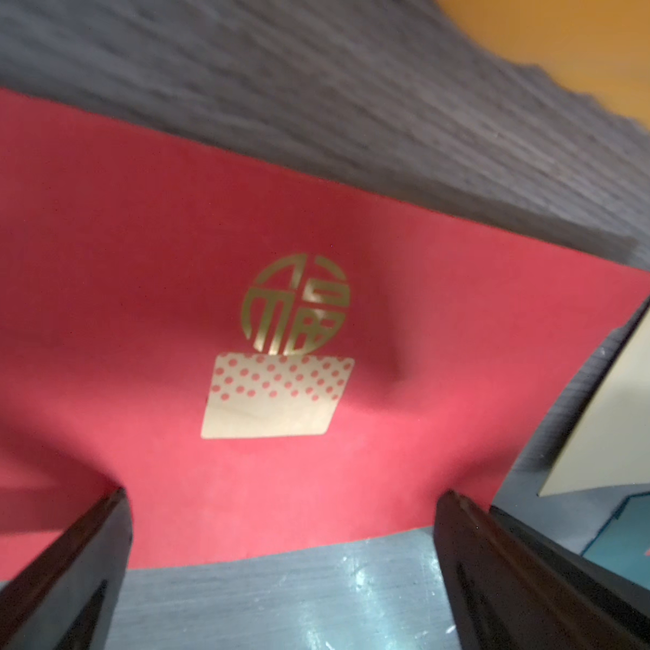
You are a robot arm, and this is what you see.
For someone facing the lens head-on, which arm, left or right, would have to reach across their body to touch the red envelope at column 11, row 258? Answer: left
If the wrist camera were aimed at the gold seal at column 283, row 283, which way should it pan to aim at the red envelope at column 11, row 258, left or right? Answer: left
